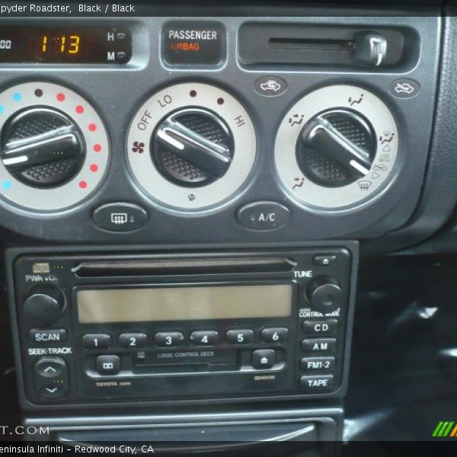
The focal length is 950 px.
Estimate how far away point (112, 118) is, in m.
0.523
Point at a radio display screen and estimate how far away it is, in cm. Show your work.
Location: (183, 302)
Opposite edges: (78, 307), (290, 299)
Size in pixels = √((290 - 78)² + (307 - 299)²) = 212 px
Actual size ≈ 12.9 cm
Distance = focal length × actual size / size in pixels = 950 × 12.9 / 212 = 57.8 cm
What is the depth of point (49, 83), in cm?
51.9
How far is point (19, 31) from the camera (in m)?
0.514
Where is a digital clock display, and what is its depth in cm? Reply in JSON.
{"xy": [53, 45], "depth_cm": 51.7}
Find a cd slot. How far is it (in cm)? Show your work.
Location: (180, 266)
Opposite edges: (72, 270), (293, 263)
Size in pixels = √((293 - 72)² + (270 - 263)²) = 221 px
Actual size ≈ 13.3 cm
Distance = focal length × actual size / size in pixels = 950 × 13.3 / 221 = 57.2 cm
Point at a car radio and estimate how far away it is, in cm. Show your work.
Location: (181, 324)
Opposite edges: (14, 330), (349, 318)
Size in pixels = √((349 - 14)² + (330 - 318)²) = 335 px
Actual size ≈ 20.6 cm
Distance = focal length × actual size / size in pixels = 950 × 20.6 / 335 = 58.4 cm
